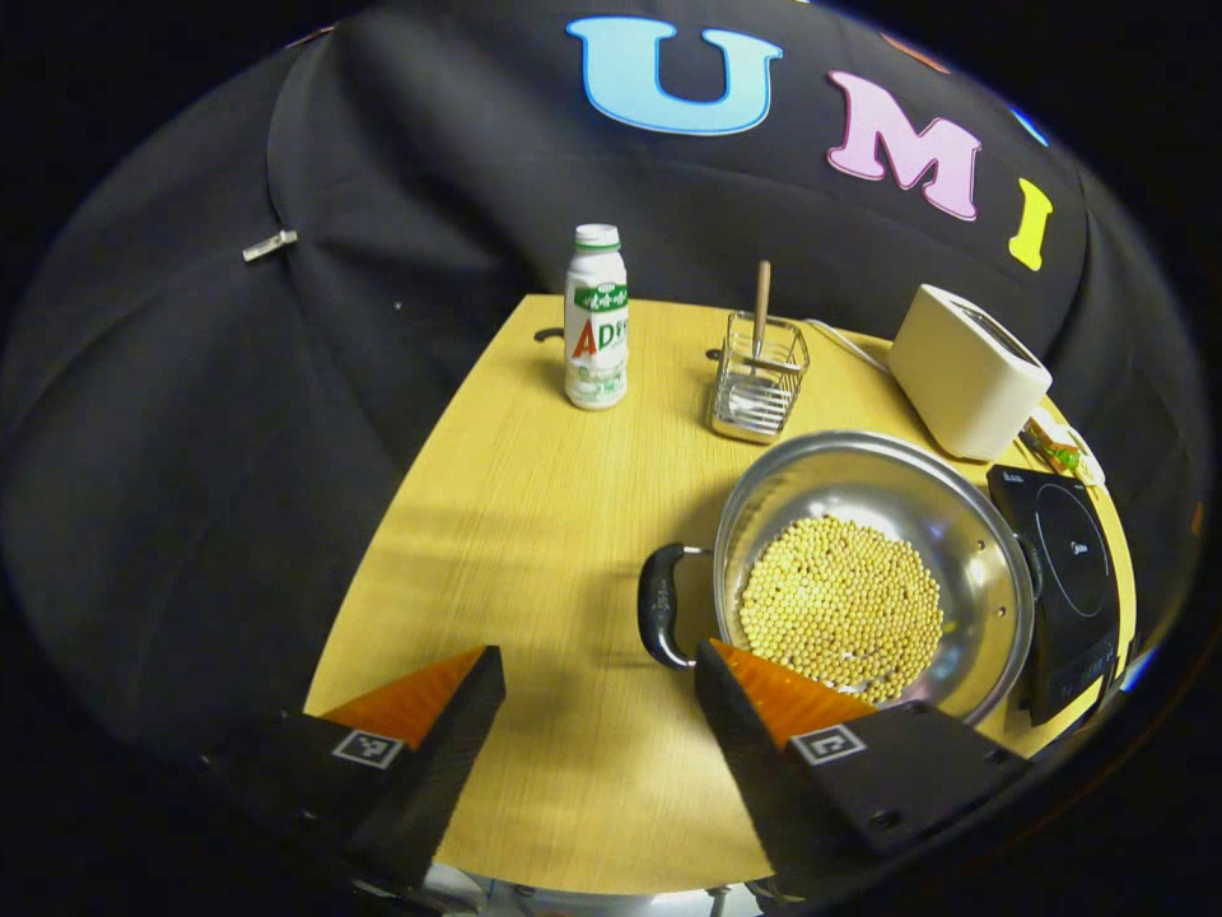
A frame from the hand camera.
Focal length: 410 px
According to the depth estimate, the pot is 29.4 centimeters from the camera.
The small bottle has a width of 5.5 centimeters.
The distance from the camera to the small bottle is 30.6 centimeters.
